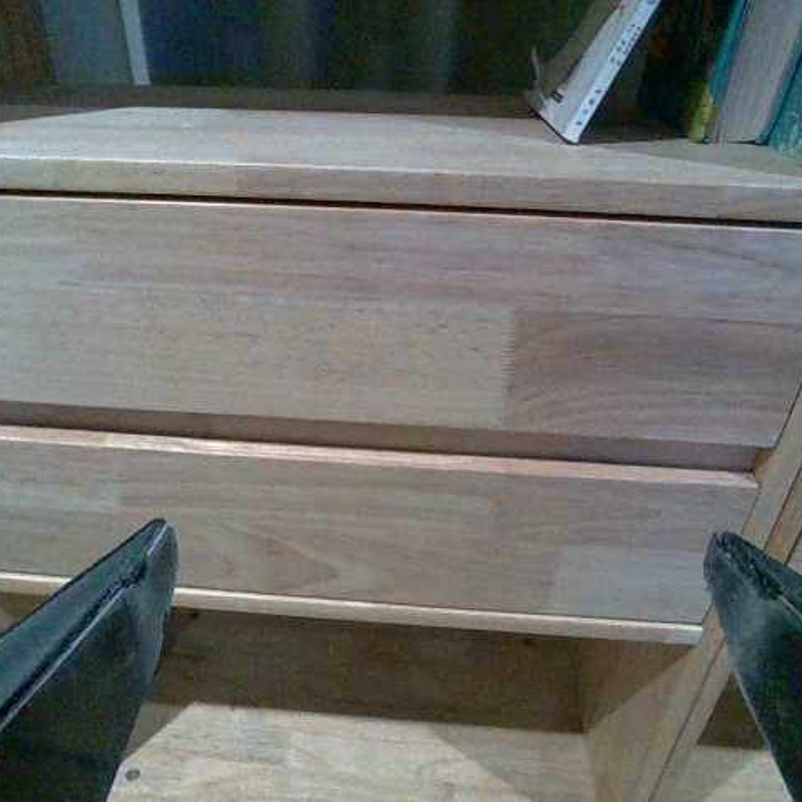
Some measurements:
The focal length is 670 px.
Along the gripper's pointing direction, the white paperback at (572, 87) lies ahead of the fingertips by 38.8 centimetres.
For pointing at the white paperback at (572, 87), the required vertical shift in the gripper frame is up.
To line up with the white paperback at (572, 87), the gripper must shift right.
